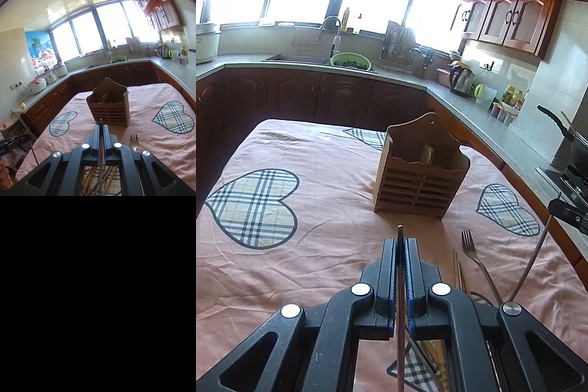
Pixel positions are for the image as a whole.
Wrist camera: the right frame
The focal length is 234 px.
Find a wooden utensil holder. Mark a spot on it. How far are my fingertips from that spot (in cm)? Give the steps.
Where the fingertips would meet: pixel (395, 241), depth ~ 13.1 cm
Wooden utensil holder: pixel (421, 171), depth ~ 39.6 cm
Ahead = object depth - fingertip depth = 39.6 - 13.1 = 26.5 cm
Right of the fingertips ~ 4.4 cm
Down from the fingertips ~ -5.1 cm
Distance = sqrt(ahead**2 + right**2 + down**2) = sqrt(26.5**2 + 4.4**2 + (-5.1)**2) = 27.3 cm
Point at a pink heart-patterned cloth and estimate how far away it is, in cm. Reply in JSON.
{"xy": [268, 267], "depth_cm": 27.9}
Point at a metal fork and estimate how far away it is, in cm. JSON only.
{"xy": [471, 248], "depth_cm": 42.0}
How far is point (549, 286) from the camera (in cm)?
36.0
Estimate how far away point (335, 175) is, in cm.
50.6
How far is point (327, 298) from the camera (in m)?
0.272
